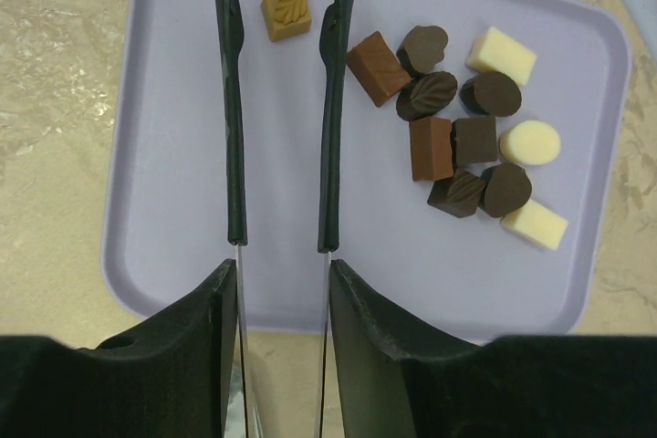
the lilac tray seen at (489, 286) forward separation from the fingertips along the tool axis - 0.049 meters
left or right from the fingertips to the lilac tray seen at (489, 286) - right
